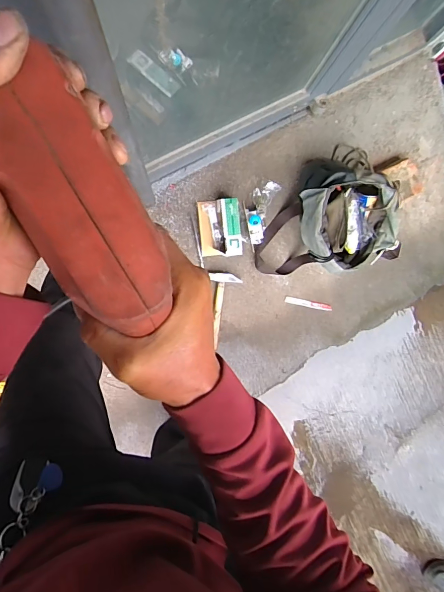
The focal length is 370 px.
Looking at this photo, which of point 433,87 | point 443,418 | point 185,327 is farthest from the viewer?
point 443,418

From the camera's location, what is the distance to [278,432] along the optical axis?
308 mm

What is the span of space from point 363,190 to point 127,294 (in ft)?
2.953

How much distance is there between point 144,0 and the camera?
1.074 metres

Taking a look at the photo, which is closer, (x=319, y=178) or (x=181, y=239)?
(x=319, y=178)

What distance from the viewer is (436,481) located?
1125 mm

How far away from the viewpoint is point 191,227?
3.516ft

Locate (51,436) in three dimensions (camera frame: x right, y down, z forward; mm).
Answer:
(-239, 196, 518)

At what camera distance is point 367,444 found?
120.3cm

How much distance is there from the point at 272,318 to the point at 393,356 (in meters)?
0.407

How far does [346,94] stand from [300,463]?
44.47 inches

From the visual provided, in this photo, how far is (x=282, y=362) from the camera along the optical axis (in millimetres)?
1226

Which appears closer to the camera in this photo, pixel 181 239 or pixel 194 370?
pixel 194 370

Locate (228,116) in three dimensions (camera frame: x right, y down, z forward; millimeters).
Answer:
(15, -419, 863)

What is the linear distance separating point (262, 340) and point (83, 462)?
774mm

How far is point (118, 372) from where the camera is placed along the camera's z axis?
0.218 meters

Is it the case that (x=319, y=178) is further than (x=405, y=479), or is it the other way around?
(x=405, y=479)

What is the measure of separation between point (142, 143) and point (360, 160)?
0.621m

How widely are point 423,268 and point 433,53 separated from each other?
560 mm

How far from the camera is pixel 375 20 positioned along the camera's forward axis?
674mm

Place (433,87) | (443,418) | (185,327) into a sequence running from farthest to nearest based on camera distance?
1. (443,418)
2. (433,87)
3. (185,327)

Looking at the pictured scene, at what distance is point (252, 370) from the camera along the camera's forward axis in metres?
1.217

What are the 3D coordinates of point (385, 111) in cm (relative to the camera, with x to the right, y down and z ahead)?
(44.3, -50.2, 100.4)
